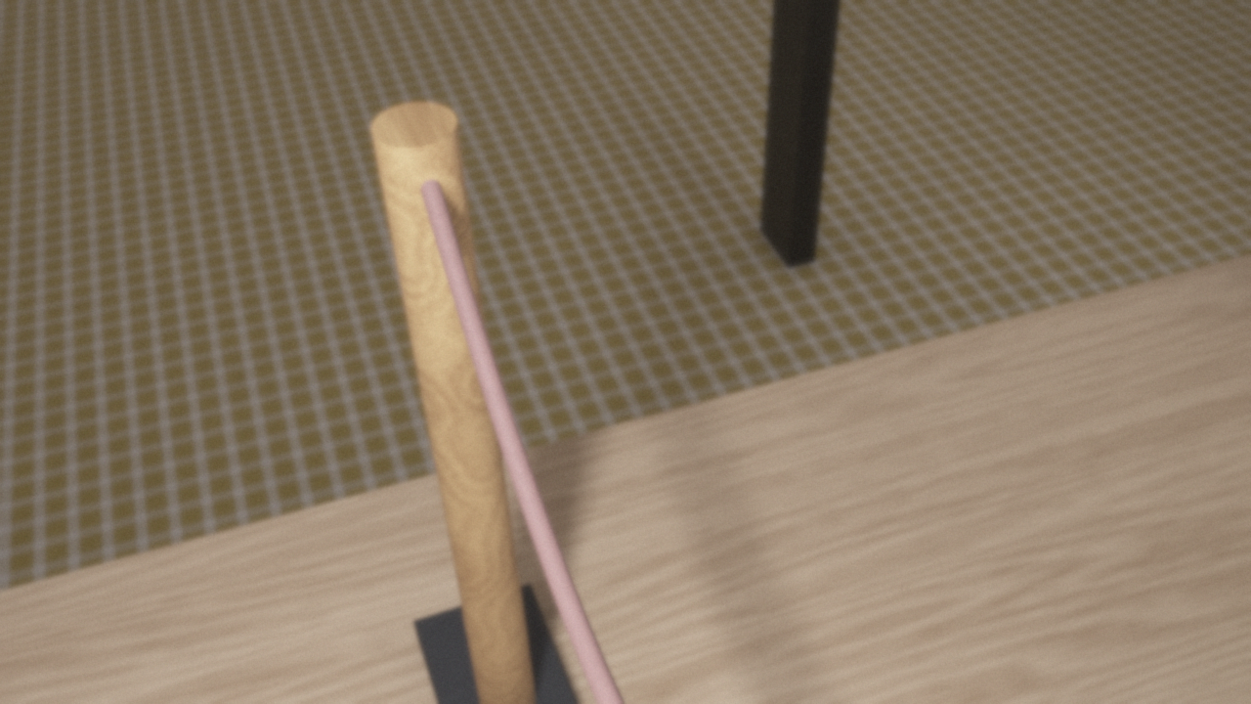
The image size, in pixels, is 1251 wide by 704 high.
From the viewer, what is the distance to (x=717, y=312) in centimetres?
182.7

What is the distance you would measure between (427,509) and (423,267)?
0.28 meters

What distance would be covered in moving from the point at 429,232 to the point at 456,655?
24.8cm

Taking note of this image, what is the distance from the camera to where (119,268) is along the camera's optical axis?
1.94 metres

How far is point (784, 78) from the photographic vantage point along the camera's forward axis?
173.2 centimetres

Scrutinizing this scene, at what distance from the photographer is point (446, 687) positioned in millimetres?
506

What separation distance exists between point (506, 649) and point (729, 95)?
6.342 feet

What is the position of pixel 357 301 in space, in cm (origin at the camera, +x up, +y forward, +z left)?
(7.6, 186.7, 40.7)

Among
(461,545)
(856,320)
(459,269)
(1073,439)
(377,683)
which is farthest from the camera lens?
(856,320)

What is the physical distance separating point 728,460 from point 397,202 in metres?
0.33

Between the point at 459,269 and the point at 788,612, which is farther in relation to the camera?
the point at 788,612

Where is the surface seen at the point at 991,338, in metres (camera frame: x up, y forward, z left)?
(0.007, 0.678, -0.201)

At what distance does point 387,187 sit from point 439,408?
7.9cm

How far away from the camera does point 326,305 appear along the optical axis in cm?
186.2

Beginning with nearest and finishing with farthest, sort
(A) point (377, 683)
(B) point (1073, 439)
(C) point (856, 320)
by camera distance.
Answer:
(A) point (377, 683) < (B) point (1073, 439) < (C) point (856, 320)

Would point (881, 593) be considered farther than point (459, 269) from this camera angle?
Yes

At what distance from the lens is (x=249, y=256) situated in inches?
77.07

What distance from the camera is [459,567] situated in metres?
0.43

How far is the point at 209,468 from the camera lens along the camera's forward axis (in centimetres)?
161.9

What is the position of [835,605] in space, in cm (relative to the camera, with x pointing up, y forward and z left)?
(-11.3, 54.9, -9.3)

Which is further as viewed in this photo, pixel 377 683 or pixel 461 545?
pixel 377 683

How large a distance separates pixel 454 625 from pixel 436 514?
7.8cm

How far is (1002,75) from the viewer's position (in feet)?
7.59
